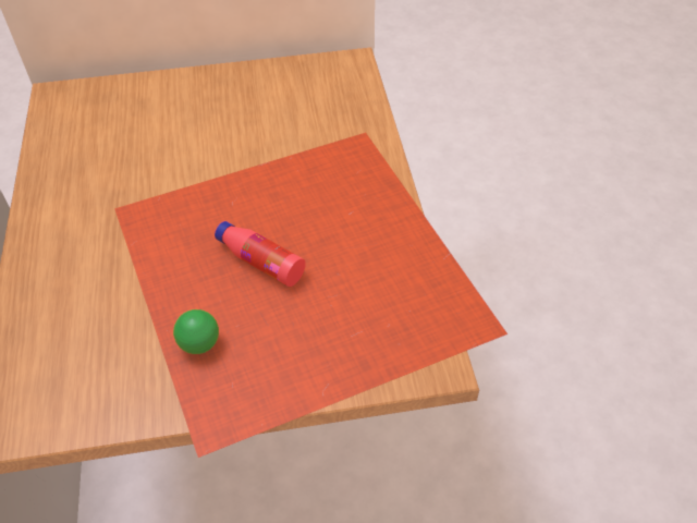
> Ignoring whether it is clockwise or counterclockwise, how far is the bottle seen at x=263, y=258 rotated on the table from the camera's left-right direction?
36 deg.
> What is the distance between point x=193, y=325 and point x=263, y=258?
14 centimetres.
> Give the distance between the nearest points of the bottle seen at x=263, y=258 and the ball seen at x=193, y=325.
10 centimetres.
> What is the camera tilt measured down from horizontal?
50 deg.
